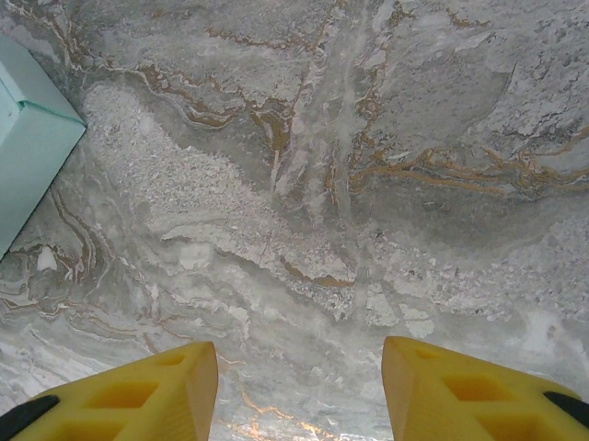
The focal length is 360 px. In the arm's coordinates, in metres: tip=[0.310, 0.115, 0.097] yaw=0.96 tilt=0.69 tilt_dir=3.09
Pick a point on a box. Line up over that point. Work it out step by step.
Box: pixel (28, 138)
Where the gripper would land: (369, 315)
Gap right in the picture ≈ -0.205 m
Gap up in the picture ≈ 0.108 m
Picture right, in the arm's axes = (cos(yaw), sin(yaw)) = (cos(0.96), sin(0.96)) = (0.574, 0.819)
Picture up, in the arm's axes = (-sin(yaw), cos(yaw)) = (-0.819, 0.574)
Move = gap right × picture right + gap up × picture up = -0.205 × (0.574, 0.819) + 0.108 × (-0.819, 0.574) = (-0.206, -0.106) m
Target = tip + move = (0.310, 0.115) + (-0.206, -0.106) = (0.104, 0.009) m
Length of the move = √((-0.206)² + (-0.106)²) = 0.232 m
Lined up to begin with (within 0.02 m)? 0.232 ≥ 0.02, so no
